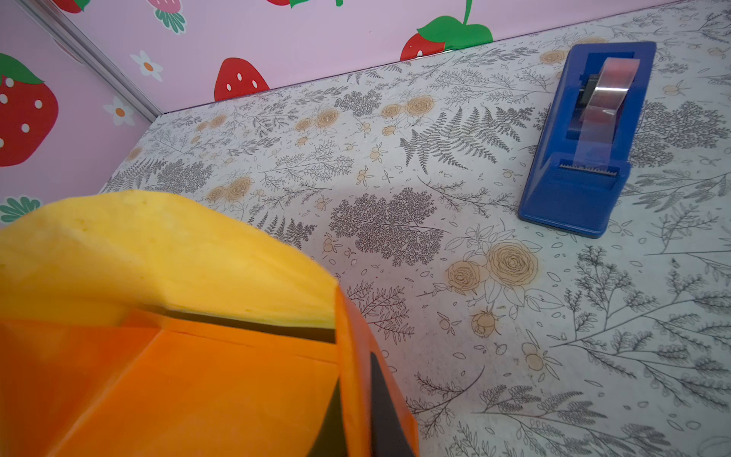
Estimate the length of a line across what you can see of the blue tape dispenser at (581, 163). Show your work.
Real size ~ 16.1 cm
Edges: (561, 230), (619, 43)
Size in the image = sqrt((619 - 561)**2 + (230 - 43)**2) = 196 px
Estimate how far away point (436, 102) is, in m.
0.358
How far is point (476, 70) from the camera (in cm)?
36.7
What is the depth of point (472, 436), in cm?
17.5
